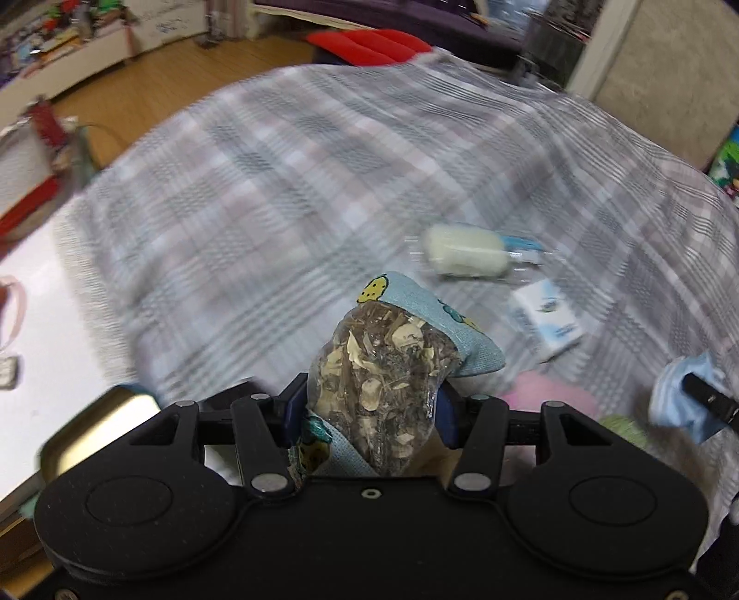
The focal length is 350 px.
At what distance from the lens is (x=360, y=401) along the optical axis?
115 mm

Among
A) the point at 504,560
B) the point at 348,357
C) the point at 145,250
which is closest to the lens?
the point at 504,560

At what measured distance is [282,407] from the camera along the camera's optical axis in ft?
0.349

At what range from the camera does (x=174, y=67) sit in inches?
53.16

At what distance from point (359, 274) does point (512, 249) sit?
16.9 centimetres

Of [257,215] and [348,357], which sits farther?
[257,215]

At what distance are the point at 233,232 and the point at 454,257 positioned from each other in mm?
223

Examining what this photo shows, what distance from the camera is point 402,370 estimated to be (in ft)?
0.393

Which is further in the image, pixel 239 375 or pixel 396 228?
pixel 396 228

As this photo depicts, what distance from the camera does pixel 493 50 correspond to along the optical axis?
93.3cm

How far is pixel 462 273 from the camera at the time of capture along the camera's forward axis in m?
0.335

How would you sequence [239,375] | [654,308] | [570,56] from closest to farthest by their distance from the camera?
1. [239,375]
2. [654,308]
3. [570,56]

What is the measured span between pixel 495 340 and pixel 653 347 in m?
0.230

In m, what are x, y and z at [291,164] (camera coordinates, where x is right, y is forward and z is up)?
(-0.096, 0.374, 0.161)

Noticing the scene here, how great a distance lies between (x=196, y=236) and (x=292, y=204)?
10.9 centimetres

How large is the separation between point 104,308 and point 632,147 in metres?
0.964

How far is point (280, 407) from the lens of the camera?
0.106 meters

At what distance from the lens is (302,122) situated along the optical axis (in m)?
0.405

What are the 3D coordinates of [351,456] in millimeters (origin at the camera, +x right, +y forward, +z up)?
(-7, 108, -52)

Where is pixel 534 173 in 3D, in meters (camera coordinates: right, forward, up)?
(0.224, 0.419, 0.178)

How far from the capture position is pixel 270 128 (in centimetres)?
40.1

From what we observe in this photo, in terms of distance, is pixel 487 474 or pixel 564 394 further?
pixel 564 394

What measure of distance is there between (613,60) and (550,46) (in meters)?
0.418
